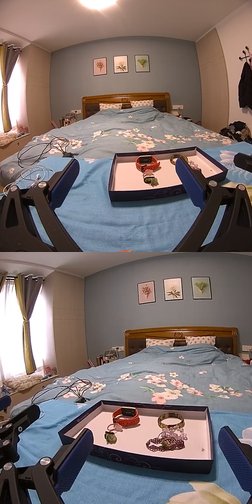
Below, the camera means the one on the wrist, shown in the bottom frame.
The depth of the surface at (153,268) is 7 feet.
The tray at pixel (154,460) and the surface at (161,297) are 8 feet apart.
The surface at (87,303) lies at roughly 9 feet from the camera.
The camera sees the surface at (189,276) at a depth of 6 feet.
A string stretched from the surface at (233,288) to the surface at (100,334) would measure 8 feet.
The scene depth at the surface at (161,297) is 7 feet.
